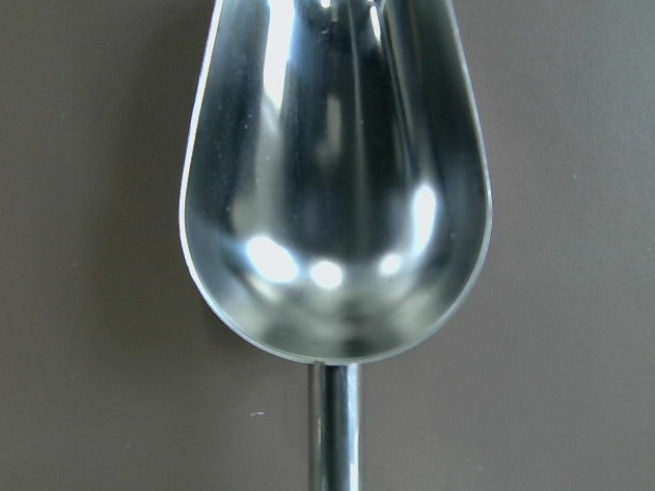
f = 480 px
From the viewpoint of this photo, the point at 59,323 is 20 centimeters away.
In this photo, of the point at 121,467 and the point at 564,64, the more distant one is the point at 121,467.
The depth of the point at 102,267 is 19 centimeters.
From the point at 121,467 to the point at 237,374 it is 7 centimeters.
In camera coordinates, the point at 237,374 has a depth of 20 centimeters.
